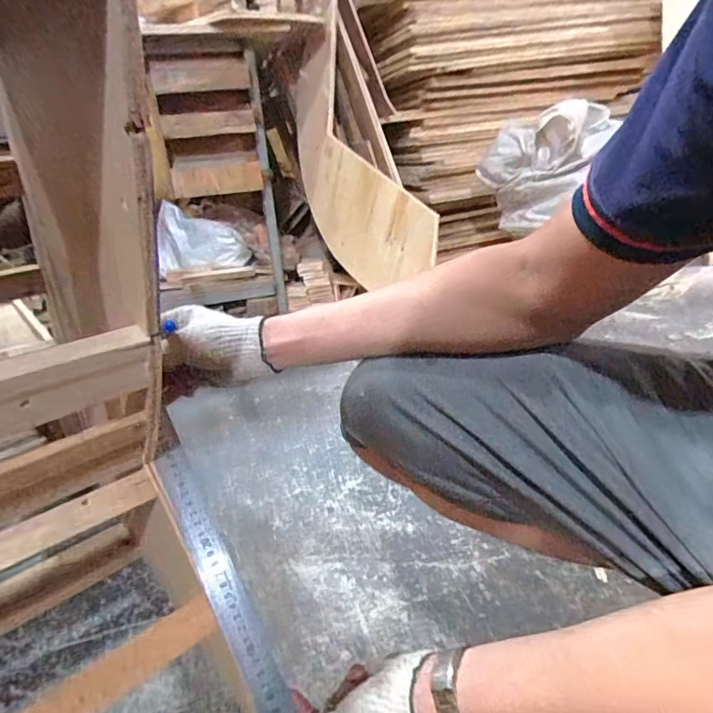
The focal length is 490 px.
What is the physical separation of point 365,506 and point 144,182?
57.7 cm

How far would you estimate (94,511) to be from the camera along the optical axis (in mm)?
420

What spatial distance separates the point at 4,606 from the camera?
1.889 feet

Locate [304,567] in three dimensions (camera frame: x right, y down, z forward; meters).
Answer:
(-0.066, 0.266, 0.624)

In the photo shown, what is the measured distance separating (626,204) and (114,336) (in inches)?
12.37

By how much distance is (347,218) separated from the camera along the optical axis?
54.57 inches

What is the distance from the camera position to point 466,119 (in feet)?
5.193

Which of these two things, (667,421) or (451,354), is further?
(451,354)

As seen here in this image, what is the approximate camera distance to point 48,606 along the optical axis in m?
0.586

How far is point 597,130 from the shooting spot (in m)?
1.228

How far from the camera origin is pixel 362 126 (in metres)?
1.496

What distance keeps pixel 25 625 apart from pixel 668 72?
77.5 centimetres

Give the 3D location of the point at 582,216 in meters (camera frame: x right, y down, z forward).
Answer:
(0.143, -0.088, 0.311)

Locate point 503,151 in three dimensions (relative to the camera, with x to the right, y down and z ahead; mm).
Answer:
(396, -552, 1333)

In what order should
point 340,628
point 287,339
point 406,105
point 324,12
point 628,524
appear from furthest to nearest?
point 406,105 > point 324,12 > point 340,628 > point 287,339 > point 628,524

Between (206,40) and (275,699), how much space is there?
1280 mm

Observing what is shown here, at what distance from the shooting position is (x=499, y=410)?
372 mm

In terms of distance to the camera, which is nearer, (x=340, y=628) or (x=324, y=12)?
(x=340, y=628)

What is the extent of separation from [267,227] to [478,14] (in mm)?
840

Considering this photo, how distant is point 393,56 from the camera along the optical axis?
4.710ft

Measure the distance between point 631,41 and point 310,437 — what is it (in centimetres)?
159.1

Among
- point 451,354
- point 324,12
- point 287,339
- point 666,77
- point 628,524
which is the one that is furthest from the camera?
point 324,12
